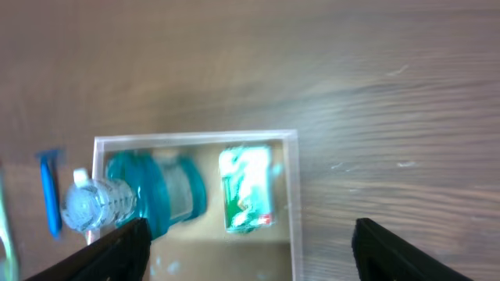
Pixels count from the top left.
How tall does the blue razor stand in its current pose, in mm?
It stands 16 millimeters high.
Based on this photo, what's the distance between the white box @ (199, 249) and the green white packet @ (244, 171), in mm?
It's about 119 millimeters.
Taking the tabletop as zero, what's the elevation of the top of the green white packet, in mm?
It reaches 34 millimeters.
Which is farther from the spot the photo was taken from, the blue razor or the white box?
It would be the blue razor.
